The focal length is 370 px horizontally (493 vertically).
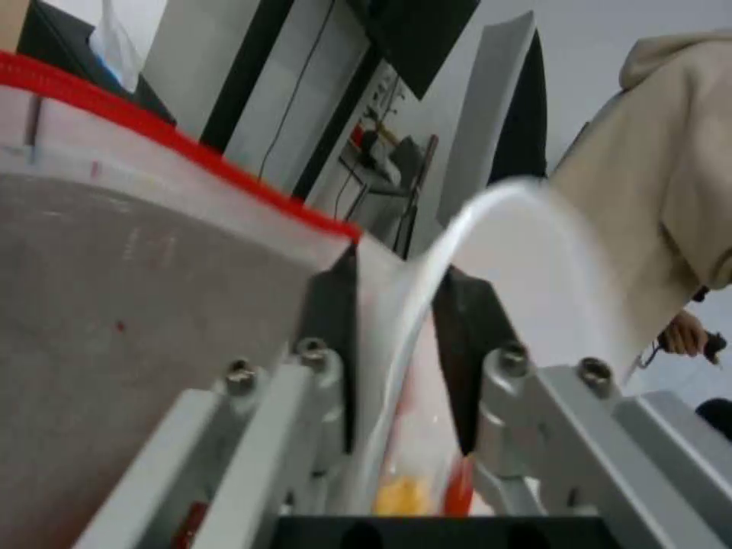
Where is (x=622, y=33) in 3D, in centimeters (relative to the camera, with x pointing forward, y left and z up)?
(223.9, -156.9, 110.0)

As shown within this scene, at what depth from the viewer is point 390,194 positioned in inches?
79.47

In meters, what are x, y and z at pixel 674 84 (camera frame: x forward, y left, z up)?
(0.677, -0.570, 0.261)

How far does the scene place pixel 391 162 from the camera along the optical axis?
6.904ft

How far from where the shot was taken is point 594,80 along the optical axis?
231.0 cm

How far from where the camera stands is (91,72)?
1.803 feet

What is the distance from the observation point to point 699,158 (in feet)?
2.060

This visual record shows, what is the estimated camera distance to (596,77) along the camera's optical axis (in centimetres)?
230.4

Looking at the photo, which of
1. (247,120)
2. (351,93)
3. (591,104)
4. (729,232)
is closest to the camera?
(729,232)

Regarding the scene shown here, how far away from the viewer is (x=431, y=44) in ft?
3.827

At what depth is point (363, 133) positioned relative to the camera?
181.7cm

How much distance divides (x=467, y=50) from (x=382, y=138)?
89.8 cm

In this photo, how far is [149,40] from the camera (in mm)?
693

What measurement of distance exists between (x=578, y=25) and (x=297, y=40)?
2178mm

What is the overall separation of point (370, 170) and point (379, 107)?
0.248 meters

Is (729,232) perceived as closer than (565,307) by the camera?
No

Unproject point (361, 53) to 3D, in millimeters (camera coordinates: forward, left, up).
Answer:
(1182, 17, 526)

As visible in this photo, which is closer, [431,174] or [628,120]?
[628,120]

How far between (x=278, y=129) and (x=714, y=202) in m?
0.992

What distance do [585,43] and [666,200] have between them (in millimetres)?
2067

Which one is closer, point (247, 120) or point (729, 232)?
point (729, 232)

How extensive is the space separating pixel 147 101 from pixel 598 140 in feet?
2.825

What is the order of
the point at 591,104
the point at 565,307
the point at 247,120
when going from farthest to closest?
1. the point at 591,104
2. the point at 247,120
3. the point at 565,307
